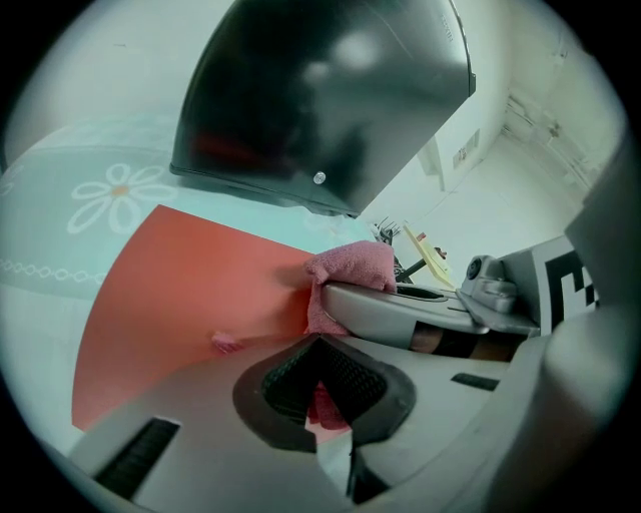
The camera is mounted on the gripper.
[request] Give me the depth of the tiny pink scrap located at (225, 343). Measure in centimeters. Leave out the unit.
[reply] 8.0
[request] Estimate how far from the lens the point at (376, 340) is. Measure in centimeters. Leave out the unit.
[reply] 7.6
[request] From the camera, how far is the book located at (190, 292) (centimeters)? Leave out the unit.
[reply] 7.9
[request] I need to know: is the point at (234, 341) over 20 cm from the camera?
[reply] no
